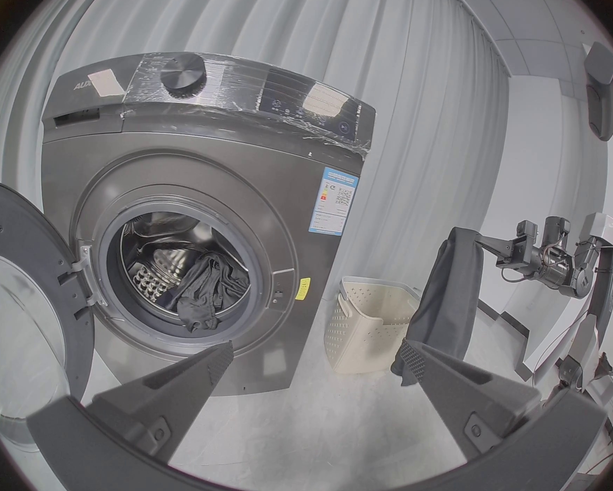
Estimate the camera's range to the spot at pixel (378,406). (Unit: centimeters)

It's about 52.2 centimeters away.

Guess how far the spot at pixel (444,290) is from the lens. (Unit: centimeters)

I'd say 26.4 centimeters.

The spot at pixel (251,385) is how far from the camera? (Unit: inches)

18.3 inches, roughly.

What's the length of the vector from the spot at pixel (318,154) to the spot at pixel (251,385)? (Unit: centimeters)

About 64.4 centimeters.

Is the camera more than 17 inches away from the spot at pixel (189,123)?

Nope.

